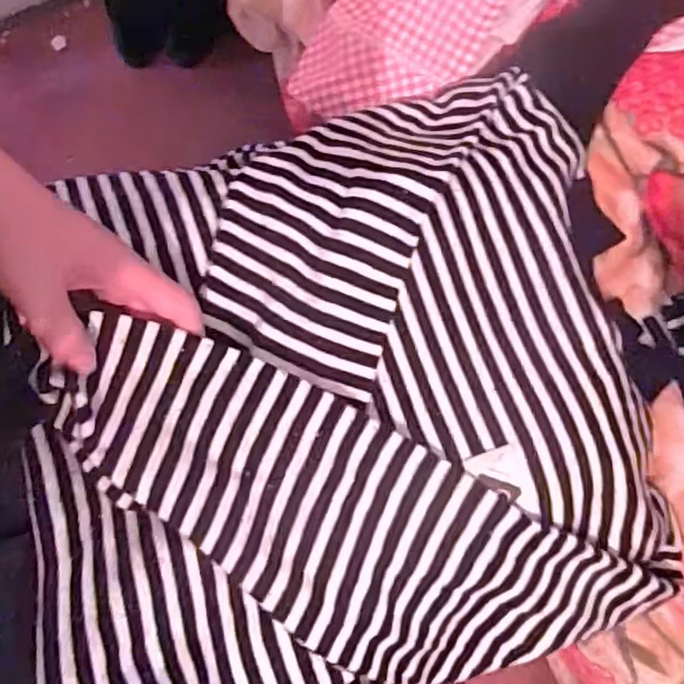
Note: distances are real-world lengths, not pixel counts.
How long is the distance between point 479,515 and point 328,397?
0.343 ft

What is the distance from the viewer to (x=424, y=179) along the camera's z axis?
38.2 cm

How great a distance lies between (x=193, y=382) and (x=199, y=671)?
15.2 cm

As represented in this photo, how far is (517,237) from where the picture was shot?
1.318ft

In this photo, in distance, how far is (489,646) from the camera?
40.4cm

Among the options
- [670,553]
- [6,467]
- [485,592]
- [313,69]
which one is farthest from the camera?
[313,69]

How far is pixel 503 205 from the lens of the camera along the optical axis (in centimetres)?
40.1

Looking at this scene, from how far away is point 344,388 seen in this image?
1.276 feet

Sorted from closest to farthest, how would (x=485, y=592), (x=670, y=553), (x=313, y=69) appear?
(x=485, y=592), (x=670, y=553), (x=313, y=69)

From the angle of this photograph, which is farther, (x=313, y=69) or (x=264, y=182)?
(x=313, y=69)

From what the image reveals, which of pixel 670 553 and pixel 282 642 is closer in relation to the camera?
pixel 282 642

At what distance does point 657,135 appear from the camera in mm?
474

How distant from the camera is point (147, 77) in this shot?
3.975 ft

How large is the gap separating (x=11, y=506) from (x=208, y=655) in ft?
0.43

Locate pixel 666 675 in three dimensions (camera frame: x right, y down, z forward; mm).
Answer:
(228, 232, 478)

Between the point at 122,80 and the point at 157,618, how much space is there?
1139mm

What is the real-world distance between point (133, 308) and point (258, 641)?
191 millimetres

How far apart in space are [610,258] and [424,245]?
0.549ft

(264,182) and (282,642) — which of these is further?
(264,182)

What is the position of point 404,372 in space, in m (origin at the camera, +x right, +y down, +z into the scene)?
(0.037, 0.017, 0.389)

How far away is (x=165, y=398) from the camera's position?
13.88 inches

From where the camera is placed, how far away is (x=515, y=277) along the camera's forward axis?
0.40 meters

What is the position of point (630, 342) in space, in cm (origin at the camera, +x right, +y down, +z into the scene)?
(20.6, -0.2, 46.6)
